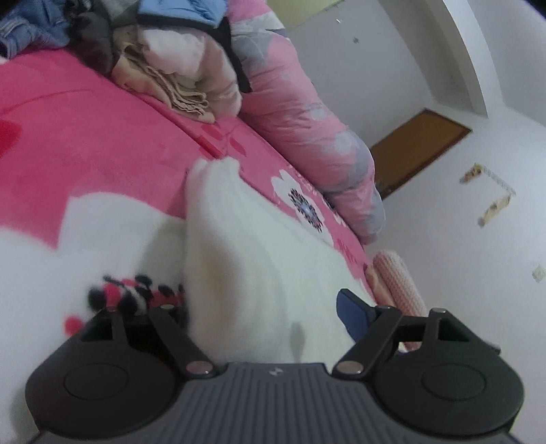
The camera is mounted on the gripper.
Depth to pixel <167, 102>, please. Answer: ~285 millimetres.
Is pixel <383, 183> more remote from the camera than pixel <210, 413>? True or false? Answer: True.
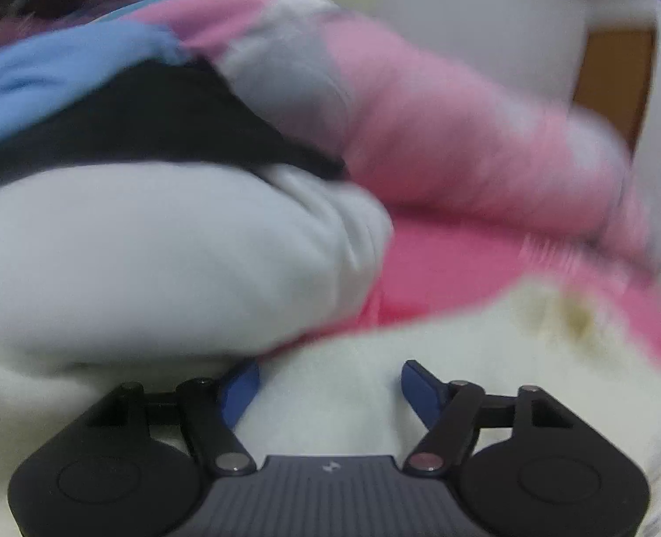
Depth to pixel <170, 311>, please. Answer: ~80 millimetres.
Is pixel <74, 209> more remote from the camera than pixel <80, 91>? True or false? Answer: False.
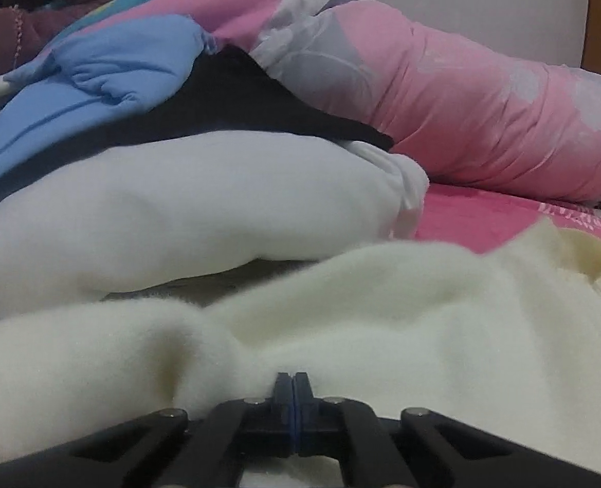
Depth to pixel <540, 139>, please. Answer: ~427 millimetres.
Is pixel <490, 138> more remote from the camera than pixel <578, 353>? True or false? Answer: True.
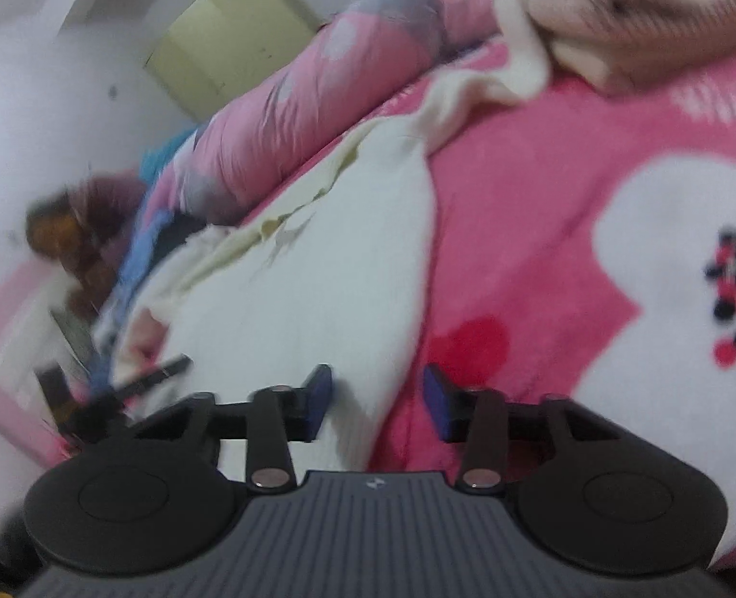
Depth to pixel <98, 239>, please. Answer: ~900 millimetres.
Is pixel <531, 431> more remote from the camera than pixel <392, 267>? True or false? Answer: False.
